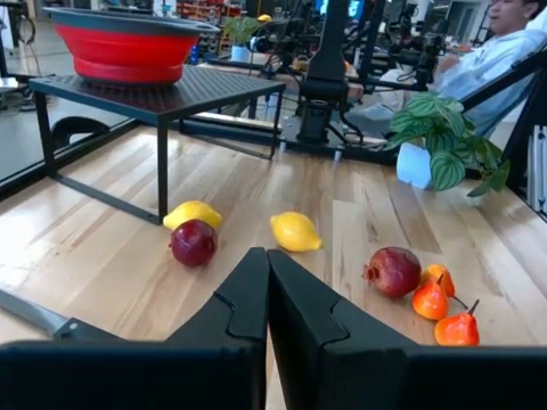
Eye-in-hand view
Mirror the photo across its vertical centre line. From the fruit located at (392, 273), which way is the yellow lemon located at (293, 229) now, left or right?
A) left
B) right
B) right
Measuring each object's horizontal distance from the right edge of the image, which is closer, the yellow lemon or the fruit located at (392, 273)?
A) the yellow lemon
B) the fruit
B) the fruit
